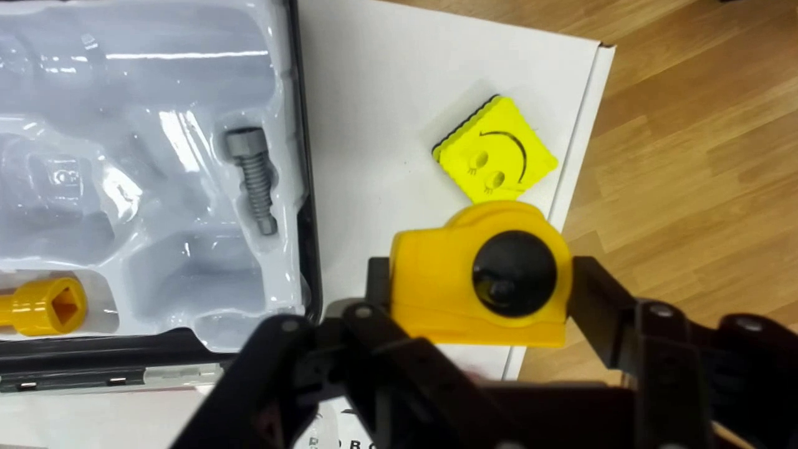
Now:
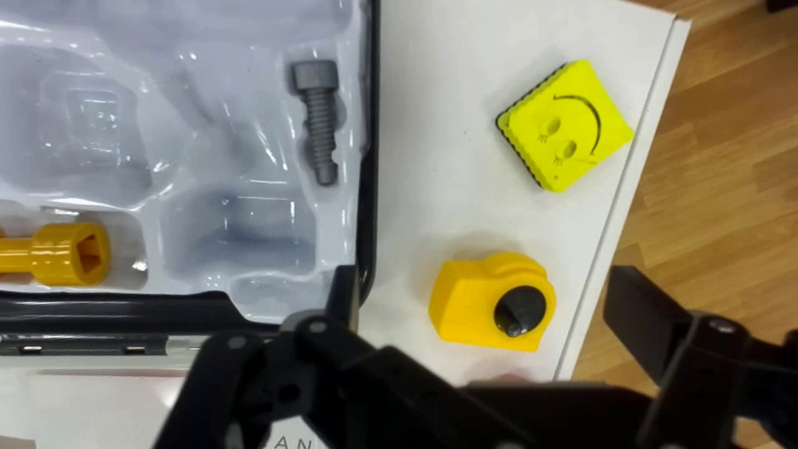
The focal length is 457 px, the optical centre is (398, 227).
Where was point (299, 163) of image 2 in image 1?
[242, 217]
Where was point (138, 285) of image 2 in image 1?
[112, 329]
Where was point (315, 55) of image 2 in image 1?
[245, 121]
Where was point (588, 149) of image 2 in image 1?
[515, 179]
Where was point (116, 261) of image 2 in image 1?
[92, 305]
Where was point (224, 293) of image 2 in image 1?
[189, 329]
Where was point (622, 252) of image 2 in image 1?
[581, 240]
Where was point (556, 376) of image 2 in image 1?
[505, 371]
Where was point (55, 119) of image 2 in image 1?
[21, 181]
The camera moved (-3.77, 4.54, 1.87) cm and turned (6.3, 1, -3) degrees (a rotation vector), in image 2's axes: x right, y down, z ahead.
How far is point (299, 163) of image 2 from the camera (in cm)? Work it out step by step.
Same point in image 1: (242, 217)
Lens distortion: small
With the camera's turn undone = (242, 217) rotated by (-6.3, -1, 3) degrees = (232, 259)
Parallax in y = 259 - 163 = 96 px
Pixels from centre = 259 - 227 = 32 px
Depth = (focal length · move down - pixels from centre · move ahead) / parallax = (457 · 4.54 - 32 · 1.87) / 96 = (2074.78 - 59.84) / 96 = 2014.94 / 96 = 21.0 cm
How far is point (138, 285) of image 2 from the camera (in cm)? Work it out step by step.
Same point in image 1: (112, 329)
Lens distortion: small
With the camera's turn undone = (112, 329) rotated by (-6.3, -1, 3) degrees = (85, 369)
Parallax in y = 369 - 285 = 84 px
Pixels from centre = 369 - 227 = 142 px
Depth = (focal length · move down - pixels from centre · move ahead) / parallax = (457 · 4.54 - 142 · 1.87) / 84 = (2074.78 - 265.54) / 84 = 1809.24 / 84 = 21.5 cm
